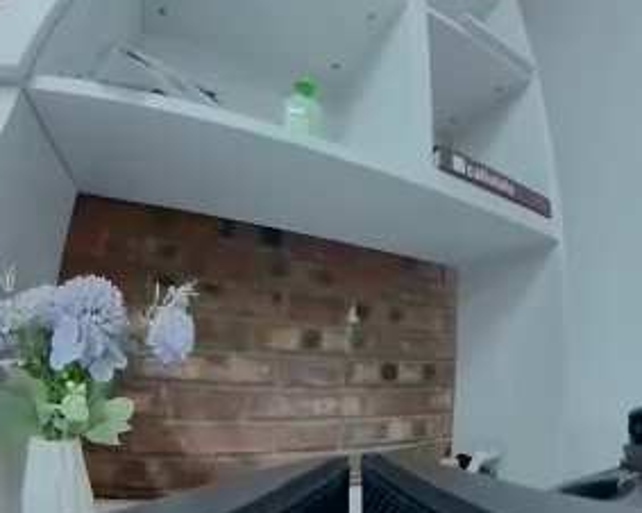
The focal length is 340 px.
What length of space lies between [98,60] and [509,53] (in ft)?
2.021

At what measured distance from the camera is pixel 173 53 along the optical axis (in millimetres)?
544

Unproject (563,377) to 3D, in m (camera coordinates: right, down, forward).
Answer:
(0.365, 0.178, 0.420)

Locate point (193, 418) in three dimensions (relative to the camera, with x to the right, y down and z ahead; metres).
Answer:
(-0.208, 0.255, 0.499)

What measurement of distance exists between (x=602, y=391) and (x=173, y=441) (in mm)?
677

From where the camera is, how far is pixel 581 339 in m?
0.467

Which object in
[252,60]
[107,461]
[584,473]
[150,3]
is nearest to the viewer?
[584,473]

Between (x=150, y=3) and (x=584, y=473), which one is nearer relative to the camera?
(x=584, y=473)

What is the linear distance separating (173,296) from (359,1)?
49.7cm

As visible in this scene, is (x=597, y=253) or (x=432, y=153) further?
(x=597, y=253)

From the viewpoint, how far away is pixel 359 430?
1.957 feet

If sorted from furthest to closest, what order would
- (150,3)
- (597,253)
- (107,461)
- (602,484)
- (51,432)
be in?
(597,253) → (150,3) → (107,461) → (51,432) → (602,484)

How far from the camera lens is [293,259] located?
624 mm

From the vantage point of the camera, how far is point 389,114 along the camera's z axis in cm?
45.8

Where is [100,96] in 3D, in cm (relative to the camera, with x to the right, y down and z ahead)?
(-18.9, -14.0, 26.2)

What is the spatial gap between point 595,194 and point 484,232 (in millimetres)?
529

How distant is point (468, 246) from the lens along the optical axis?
554 millimetres

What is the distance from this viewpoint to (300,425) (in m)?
0.559

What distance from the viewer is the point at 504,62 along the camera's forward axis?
1.735ft

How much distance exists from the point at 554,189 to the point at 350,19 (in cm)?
43.7

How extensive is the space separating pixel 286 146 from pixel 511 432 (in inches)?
21.79

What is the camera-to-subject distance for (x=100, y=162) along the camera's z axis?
0.371 meters

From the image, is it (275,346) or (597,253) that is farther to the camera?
(597,253)
